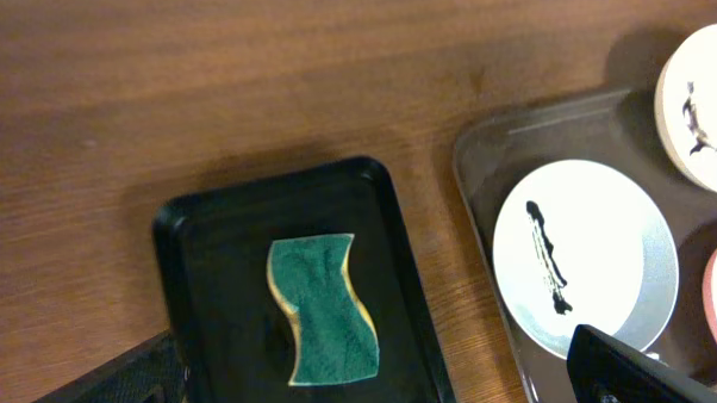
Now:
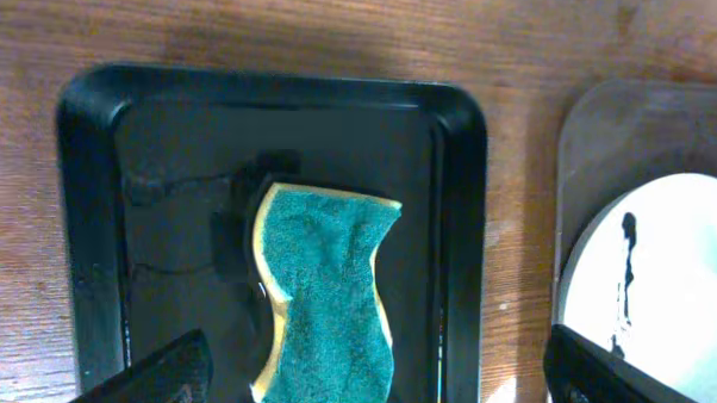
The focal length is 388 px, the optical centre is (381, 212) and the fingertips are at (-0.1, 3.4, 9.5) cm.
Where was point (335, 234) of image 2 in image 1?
[314, 260]
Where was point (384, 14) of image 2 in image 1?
[317, 129]
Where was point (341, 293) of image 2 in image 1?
[328, 297]
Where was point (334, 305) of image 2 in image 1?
[325, 306]
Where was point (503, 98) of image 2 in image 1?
[409, 154]
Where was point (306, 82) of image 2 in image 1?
[279, 179]
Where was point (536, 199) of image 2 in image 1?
[455, 211]
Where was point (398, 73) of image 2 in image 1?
[333, 159]
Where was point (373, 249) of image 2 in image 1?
[342, 264]
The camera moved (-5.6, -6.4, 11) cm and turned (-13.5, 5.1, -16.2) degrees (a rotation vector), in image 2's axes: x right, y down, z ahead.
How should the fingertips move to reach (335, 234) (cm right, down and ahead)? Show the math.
In image 1: (314, 260)
Lens distortion: small
Without the rotation = (314, 260) rotated by (13.5, -5.1, 16.2) degrees = (280, 143)
Disparity in y = 143 - 234 = -91 px
Pixels from centre = 143 - 212 = -69 px
Depth = (focal length * move down - pixels from centre * move ahead) / disparity = (388 * (-6.4) - (-69) * 11) / (-91) = (-2483.2 - (-759)) / (-91) = -1724.2 / (-91) = 18.9 cm
Right of the camera = (x - centre x) * depth / focal length = (335 - 381) * 18.9 / 388 = -2.2 cm
Down from the camera = (y - centre y) * depth / focal length = (234 - 212) * 18.9 / 388 = 1.1 cm
From the fingertips = (right, down, depth) - fingertips = (-2.2, 1.1, 18.9) - (-0.1, 3.4, 9.5) = (-2.1, -2.3, 9.4) cm
Between the fingers? no
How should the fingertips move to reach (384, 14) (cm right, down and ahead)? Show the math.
In image 1: (317, 129)
Lens distortion: small
Without the rotation = (317, 129) rotated by (13.5, -5.1, 16.2) degrees = (316, 3)
Disparity in x = 316 - 384 = -68 px
Pixels from centre = 316 - 381 = -65 px
Depth = (focal length * move right - pixels from centre * move ahead) / disparity = (388 * (-5.6) - (-65) * 11) / (-68) = (-2172.8 - (-715)) / (-68) = -1457.8 / (-68) = 21.4 cm
Right of the camera = (x - centre x) * depth / focal length = (384 - 381) * 21.4 / 388 = 0.2 cm
Down from the camera = (y - centre y) * depth / focal length = (14 - 212) * 21.4 / 388 = -10.9 cm
From the fingertips = (right, down, depth) - fingertips = (0.2, -10.9, 21.4) - (-0.1, 3.4, 9.5) = (0.3, -14.3, 11.9) cm
Between the fingers? no
